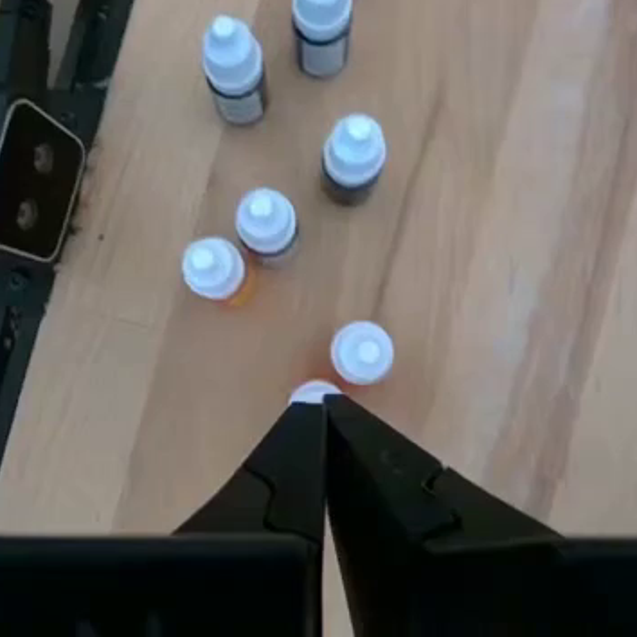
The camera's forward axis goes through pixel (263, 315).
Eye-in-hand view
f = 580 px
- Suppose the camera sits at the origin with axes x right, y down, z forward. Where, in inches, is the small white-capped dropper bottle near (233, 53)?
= (-0.4, -2.9, 6.4)
